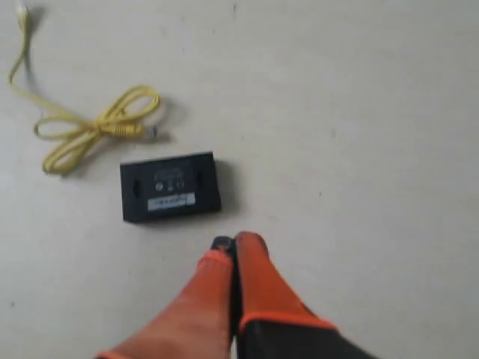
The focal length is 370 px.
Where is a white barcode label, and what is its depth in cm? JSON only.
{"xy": [182, 200], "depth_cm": 31.2}
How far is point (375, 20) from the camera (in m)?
0.40
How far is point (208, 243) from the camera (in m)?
0.33
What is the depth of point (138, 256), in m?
0.32
